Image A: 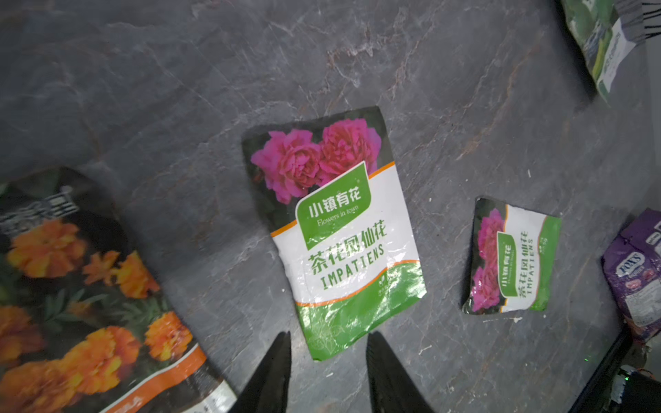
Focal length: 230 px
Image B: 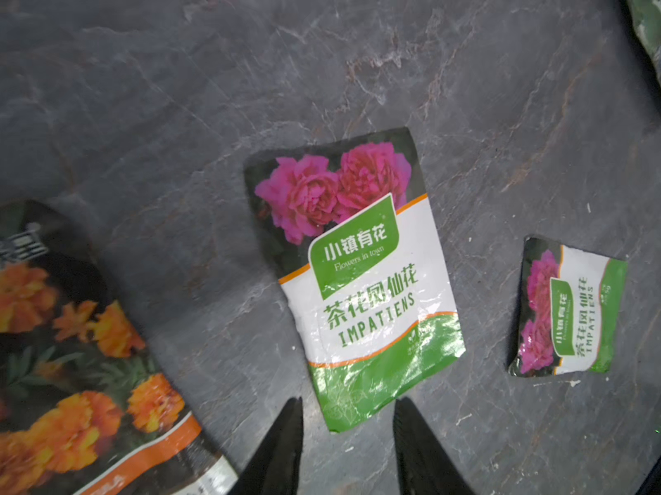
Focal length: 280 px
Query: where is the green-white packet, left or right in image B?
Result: right
